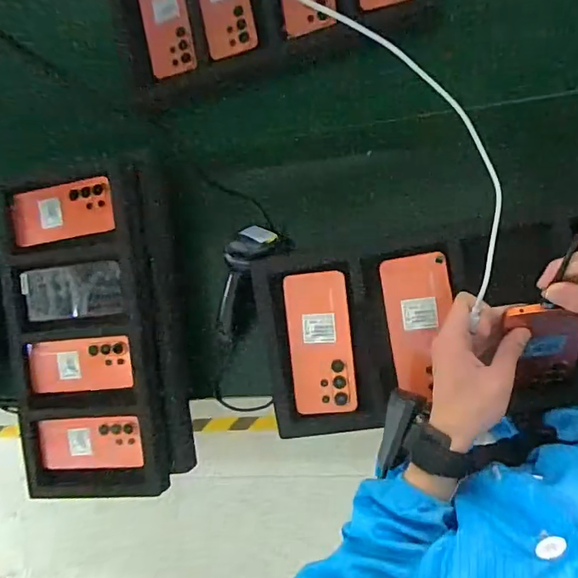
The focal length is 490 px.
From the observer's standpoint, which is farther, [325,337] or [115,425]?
[115,425]

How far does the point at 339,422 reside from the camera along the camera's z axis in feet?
1.987

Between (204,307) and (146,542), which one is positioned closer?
(204,307)

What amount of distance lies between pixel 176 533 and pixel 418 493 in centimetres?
193.9

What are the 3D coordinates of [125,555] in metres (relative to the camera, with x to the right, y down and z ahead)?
(-0.619, 1.037, 1.996)

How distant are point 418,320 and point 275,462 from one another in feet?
5.942

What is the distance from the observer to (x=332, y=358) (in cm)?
60.6

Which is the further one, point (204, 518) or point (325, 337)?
point (204, 518)

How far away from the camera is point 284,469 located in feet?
7.236

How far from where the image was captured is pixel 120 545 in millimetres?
2005

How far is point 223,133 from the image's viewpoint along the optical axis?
80.0 cm

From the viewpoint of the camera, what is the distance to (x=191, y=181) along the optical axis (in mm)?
799

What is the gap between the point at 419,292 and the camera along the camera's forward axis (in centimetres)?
56.8

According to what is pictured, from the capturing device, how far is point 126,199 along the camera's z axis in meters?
0.800

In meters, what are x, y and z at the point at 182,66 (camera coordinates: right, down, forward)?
(-0.161, -0.347, 0.817)

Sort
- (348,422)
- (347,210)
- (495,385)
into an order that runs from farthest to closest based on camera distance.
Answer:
(347,210), (348,422), (495,385)

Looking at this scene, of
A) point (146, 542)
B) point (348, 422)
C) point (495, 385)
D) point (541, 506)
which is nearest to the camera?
point (541, 506)

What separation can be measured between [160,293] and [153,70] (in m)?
0.357

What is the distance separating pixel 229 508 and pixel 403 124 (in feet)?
6.325

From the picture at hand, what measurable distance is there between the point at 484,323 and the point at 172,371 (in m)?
0.536

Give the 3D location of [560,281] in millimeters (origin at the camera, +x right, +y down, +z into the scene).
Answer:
(219, -6, 368)

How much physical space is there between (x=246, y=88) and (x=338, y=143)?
0.596ft

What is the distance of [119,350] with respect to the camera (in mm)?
806
